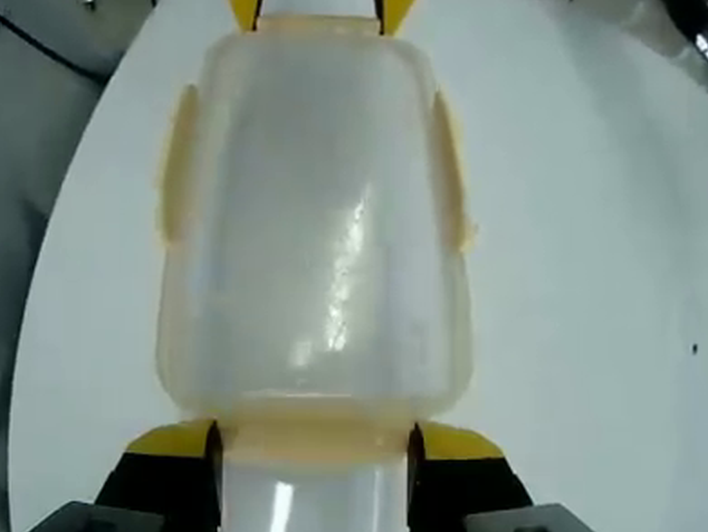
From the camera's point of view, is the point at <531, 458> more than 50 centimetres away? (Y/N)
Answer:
N
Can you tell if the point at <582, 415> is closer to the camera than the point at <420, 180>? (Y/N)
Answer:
N
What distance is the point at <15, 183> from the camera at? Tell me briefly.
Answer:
Looks like 20.9 centimetres.
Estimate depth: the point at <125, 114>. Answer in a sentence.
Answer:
That's 24.7 centimetres.
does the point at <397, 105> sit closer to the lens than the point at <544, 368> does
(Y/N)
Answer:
Y
